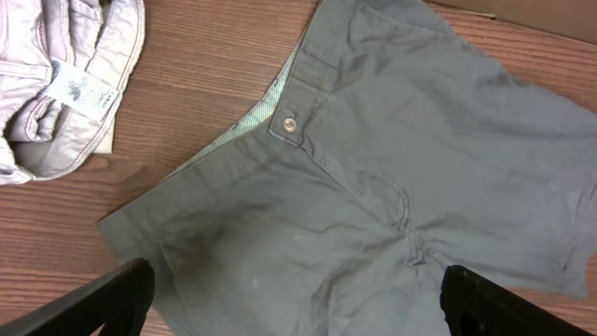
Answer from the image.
From this photo, how wide is the white label near [76, 88]? In mm, please. 36 mm
